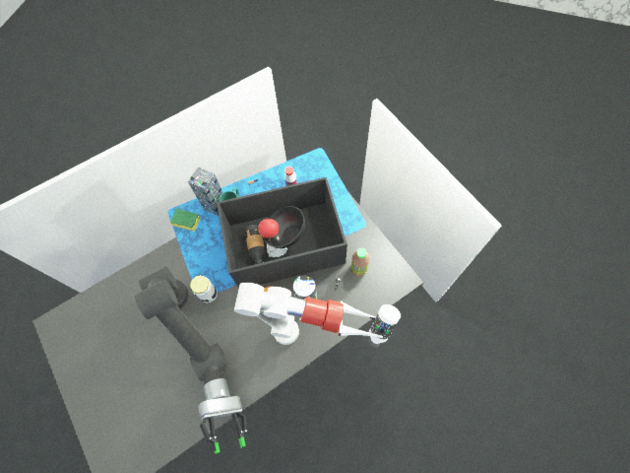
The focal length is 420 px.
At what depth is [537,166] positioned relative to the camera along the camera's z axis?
99.44 inches

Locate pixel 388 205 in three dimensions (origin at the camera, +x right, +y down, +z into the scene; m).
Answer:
(0.359, -0.152, 2.049)

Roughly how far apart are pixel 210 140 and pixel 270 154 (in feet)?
1.270

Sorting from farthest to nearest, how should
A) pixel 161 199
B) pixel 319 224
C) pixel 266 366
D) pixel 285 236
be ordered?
pixel 161 199, pixel 319 224, pixel 285 236, pixel 266 366

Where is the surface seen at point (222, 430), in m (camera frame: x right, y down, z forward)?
(-0.436, 0.916, 1.983)

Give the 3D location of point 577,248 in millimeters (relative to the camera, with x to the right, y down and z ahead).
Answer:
(1440, 68, 2298)

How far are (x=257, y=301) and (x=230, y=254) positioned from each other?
37.5cm

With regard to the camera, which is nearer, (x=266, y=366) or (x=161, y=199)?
(x=266, y=366)

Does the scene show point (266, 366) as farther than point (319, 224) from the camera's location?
No

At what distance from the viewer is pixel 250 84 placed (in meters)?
1.629

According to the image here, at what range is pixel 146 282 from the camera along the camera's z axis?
1.289 metres

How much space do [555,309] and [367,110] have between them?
5.282ft

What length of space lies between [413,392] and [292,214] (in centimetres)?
115.1

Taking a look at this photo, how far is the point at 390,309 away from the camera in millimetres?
1107

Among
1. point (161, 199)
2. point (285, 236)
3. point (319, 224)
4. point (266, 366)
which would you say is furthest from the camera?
point (161, 199)

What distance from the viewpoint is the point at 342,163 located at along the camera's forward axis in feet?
8.479

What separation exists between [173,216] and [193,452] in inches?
45.47

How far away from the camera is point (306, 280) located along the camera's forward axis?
4.273 ft

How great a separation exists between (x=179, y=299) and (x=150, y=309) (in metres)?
0.241

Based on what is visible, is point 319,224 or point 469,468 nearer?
point 319,224

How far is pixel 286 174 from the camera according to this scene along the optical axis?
1.512 meters

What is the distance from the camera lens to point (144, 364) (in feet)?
4.458

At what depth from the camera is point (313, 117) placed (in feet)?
8.985
